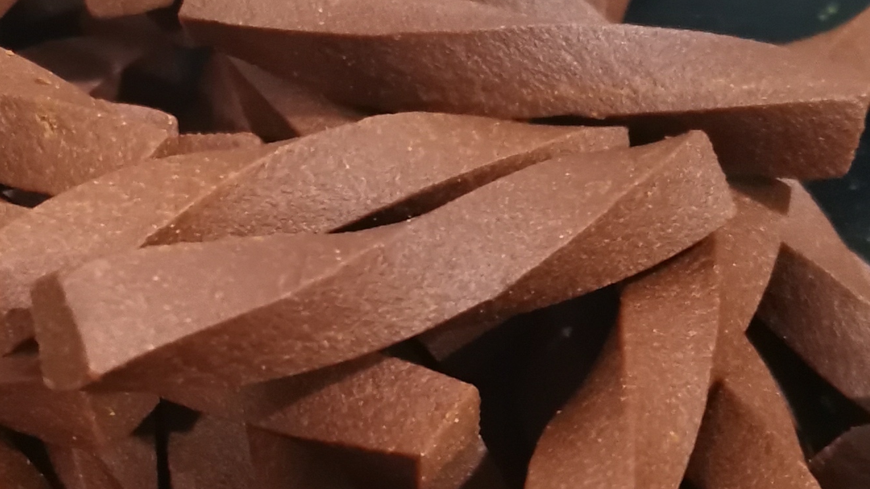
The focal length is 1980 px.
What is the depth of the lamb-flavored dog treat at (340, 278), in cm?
19.1
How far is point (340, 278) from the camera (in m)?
0.18
